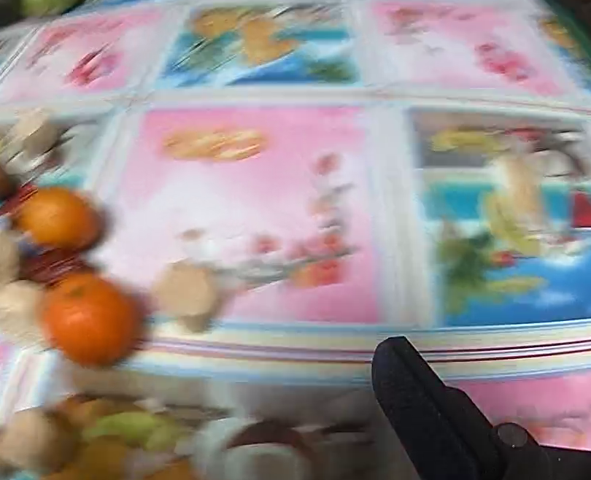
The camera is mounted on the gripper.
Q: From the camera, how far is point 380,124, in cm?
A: It's roughly 22.1 cm from the lens.
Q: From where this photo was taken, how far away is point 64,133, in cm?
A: The camera is 22.5 cm from point 64,133.
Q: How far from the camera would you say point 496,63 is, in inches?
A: It's about 10.2 in away.
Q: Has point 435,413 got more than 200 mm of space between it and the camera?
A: no
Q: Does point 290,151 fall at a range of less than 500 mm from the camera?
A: yes
